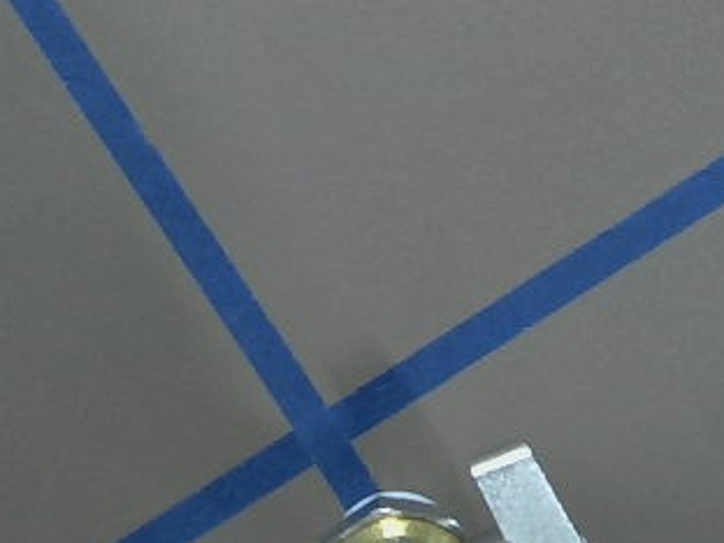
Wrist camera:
Question: Give me the direct distance from point <149, 367> to the blue tape crossing at <328, 425>. (Unit: cm) Answer in JSON.
Answer: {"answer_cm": 4.6}

Question: What's the z-distance of the blue tape crossing at <328, 425> from the camera in cm? Answer in JSON.
Answer: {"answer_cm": 26.3}

Question: Please tell me the depth of point <170, 418> as seen from the camera. (Unit: cm) Answer in JSON.
Answer: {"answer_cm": 26.5}

Question: Depth to point <17, 189>, please. (Unit: cm) Answer in JSON.
Answer: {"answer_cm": 26.2}

Question: How far off is point <711, 156> from whoever took this picture in cm? Answer in JSON.
Answer: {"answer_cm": 25.5}

Question: Point <342, 175> — depth in cm? Answer in JSON.
Answer: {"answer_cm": 25.9}

